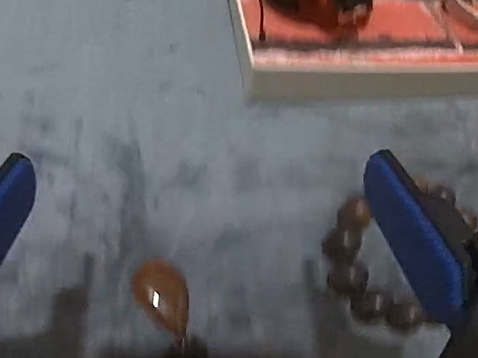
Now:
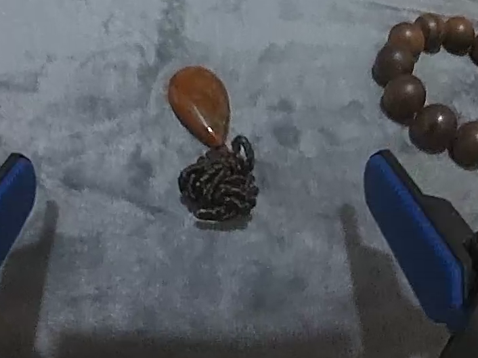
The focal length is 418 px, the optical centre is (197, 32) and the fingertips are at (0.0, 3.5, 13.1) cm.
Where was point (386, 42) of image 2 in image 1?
[336, 219]
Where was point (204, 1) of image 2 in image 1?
[162, 173]
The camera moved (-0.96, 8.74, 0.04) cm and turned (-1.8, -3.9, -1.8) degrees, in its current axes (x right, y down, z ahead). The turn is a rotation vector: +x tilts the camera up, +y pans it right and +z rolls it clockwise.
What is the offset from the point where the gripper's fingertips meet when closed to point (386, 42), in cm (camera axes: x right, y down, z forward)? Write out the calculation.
Match in image 1: (336, 219)
Lens distortion: too large to triangulate
Estimated depth ≈ 19.2 cm
Right of the camera ≈ 9.3 cm
Down from the camera ≈ 0.5 cm
From the fingertips = (right, down, depth) − fingertips = (9.3, 0.5, 19.2) − (0.0, 3.5, 13.1) = (9.3, -3.0, 6.1) cm
Would the fingertips close on that exact spot? no
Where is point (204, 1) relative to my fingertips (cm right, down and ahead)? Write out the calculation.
Match in image 1: (162, 173)
Lens distortion: small
Without the rotation = (162, 173) rotated by (1.8, 3.9, 1.8) degrees = (187, 157)
Parallax in y = 157 − 1 = 156 px
Pixels from centre = 157 − 32 = 125 px
Depth = (focal length × move down − pixels from centre × move ahead) ÷ parallax = (418 × 8.74 − 125 × 0.04) ÷ 156 = (3653.32 − 5) ÷ 156 = 3648.32 ÷ 156 = 23.4 cm
Right of the camera = (x − centre x) × depth ÷ focal length = (204 − 197) × 23.4 ÷ 418 = 0.4 cm
Down from the camera = (y − centre y) × depth ÷ focal length = (1 − 32) × 23.4 ÷ 418 = -1.7 cm
From the fingertips = (right, down, depth) − fingertips = (0.4, -1.7, 23.4) − (0.0, 3.5, 13.1) = (0.4, -5.2, 10.3) cm
Would the fingertips close on that exact spot? no
